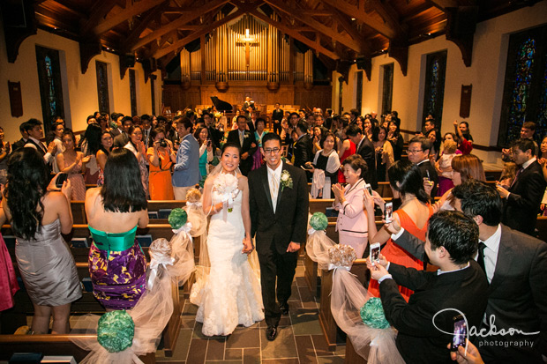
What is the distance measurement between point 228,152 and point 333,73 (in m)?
18.4

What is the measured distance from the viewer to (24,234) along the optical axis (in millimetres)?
2445

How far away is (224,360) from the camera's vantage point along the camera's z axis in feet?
9.39

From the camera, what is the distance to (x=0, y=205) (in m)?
2.65

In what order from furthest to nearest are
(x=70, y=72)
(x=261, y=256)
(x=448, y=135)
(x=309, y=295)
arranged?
1. (x=70, y=72)
2. (x=448, y=135)
3. (x=309, y=295)
4. (x=261, y=256)

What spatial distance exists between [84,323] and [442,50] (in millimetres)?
9996

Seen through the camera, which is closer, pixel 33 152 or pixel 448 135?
pixel 33 152

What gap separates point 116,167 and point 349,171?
1878 mm

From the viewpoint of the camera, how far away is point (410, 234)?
2357 mm

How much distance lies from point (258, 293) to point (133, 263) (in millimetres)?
1355

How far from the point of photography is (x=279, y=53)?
19.8 m

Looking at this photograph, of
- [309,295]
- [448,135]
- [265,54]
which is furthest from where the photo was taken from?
[265,54]

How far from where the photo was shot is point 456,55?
870 cm

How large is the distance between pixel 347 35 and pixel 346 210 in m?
14.3

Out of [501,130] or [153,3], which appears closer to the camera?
[501,130]

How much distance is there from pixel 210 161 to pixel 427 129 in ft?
13.9

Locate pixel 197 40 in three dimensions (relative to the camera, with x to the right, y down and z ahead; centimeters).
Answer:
(-414, -767, 1956)

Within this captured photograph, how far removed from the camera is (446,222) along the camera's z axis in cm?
160

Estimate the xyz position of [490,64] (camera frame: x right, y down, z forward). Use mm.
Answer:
(4430, -2400, 7367)

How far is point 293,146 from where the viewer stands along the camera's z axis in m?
6.81

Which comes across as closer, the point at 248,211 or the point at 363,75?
the point at 248,211

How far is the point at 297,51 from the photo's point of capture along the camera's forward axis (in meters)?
19.7

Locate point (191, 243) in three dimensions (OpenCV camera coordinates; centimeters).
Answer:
(-79, 59, 345)
